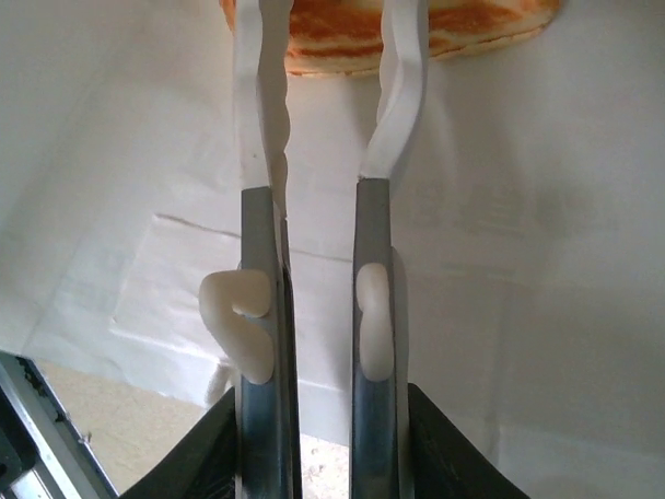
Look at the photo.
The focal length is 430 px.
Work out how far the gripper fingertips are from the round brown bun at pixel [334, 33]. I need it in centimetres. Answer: 15.8
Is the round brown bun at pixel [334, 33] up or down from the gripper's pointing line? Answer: up
